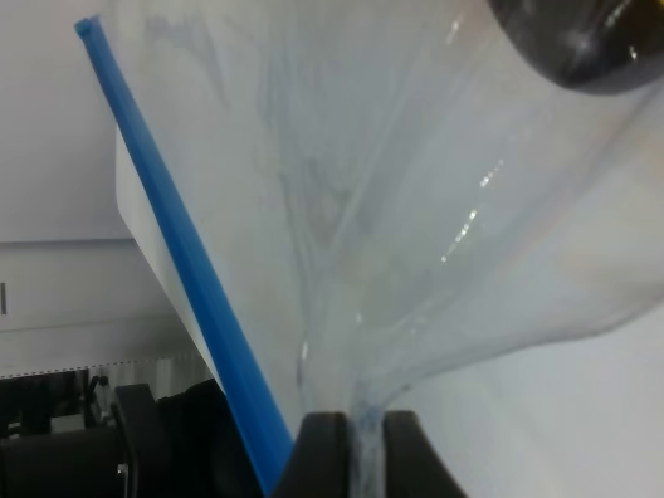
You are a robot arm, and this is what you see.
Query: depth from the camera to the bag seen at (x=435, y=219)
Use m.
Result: 0.29 metres
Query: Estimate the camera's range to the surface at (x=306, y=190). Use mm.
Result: 379 millimetres
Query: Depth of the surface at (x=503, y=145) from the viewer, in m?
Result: 0.26 metres
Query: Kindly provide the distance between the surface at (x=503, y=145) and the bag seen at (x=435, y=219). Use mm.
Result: 43 millimetres
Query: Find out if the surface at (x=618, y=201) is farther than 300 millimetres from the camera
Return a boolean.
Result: false
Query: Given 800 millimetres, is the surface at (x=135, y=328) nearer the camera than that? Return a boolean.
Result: false
